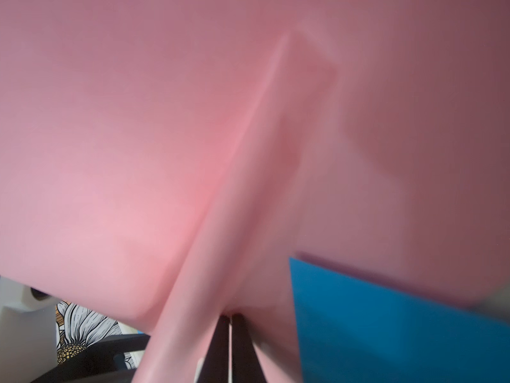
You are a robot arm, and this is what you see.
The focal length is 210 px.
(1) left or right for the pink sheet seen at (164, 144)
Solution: left
